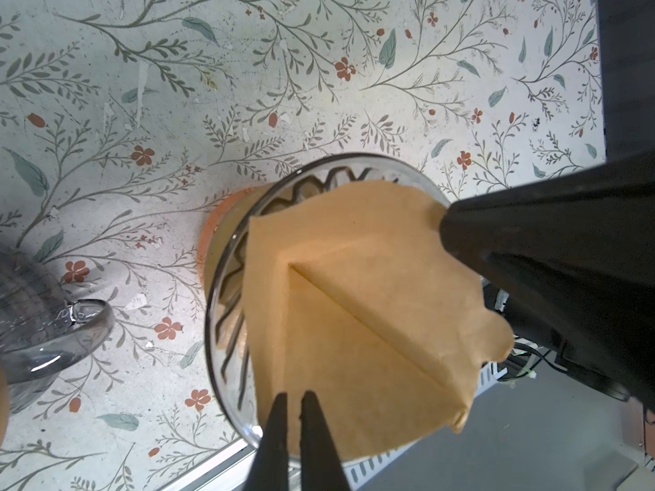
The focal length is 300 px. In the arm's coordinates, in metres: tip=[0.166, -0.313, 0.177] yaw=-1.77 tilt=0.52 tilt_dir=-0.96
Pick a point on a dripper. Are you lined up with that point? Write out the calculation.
Dripper: pixel (229, 271)
Spot straight below the gripper: (275, 385)
Offset right in the image ≈ -0.015 m
Offset up in the image ≈ 0.041 m
Image right, in the arm's axes = (cos(yaw), sin(yaw)) = (cos(-1.77), sin(-1.77)) = (-0.198, -0.980)
Image up, in the arm's axes = (-sin(yaw), cos(yaw)) = (0.980, -0.198)
Move = offset right × image right + offset up × image up = -0.015 × (-0.198, -0.980) + 0.041 × (0.980, -0.198) = (0.043, 0.007) m
New position = tip + move = (0.166, -0.313) + (0.043, 0.007) = (0.209, -0.306) m
Length of the move = √(0.043² + 0.007²) = 0.044 m
Lined up (within 0.02 m)? 0.044 ≥ 0.02, so no
